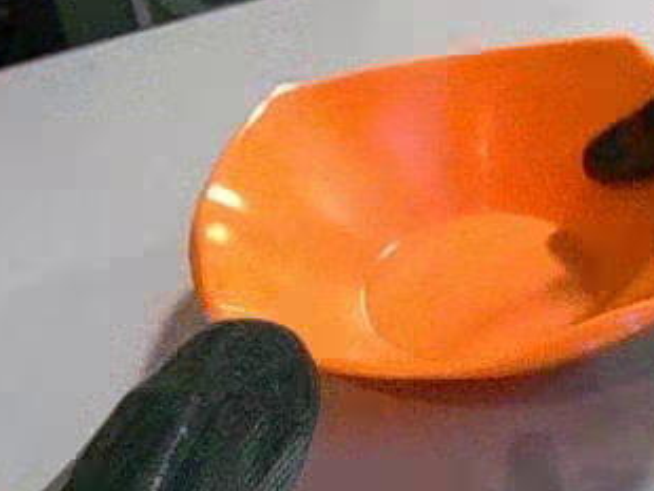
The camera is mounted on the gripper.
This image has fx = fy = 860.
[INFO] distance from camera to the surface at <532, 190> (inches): 13.9
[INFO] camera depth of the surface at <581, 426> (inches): 10.4
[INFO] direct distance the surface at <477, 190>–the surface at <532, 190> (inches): 0.9
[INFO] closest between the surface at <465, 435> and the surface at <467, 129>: surface at <465, 435>
